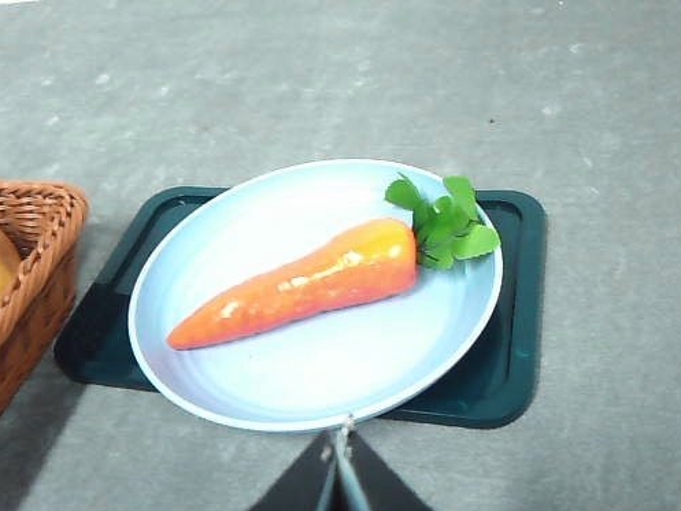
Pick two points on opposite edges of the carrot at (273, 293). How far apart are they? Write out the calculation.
Real span ≈ 13.1 cm
Endpoints: (176, 326), (415, 246)
Span in pixels = √((415 − 176)² + (326 − 246)²) = 252 px
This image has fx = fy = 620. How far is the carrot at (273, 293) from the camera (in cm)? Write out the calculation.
Depth = focal length × real span ÷ span in pixels = 620 × 13.1 ÷ 252 = 32.2 cm
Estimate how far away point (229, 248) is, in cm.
37.8
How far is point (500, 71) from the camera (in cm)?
47.2
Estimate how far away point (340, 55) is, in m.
0.534
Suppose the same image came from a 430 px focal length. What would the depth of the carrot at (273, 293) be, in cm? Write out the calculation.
Depth = focal length × real span ÷ span in pixels = 430 × 13.1 ÷ 252 = 22.4 cm
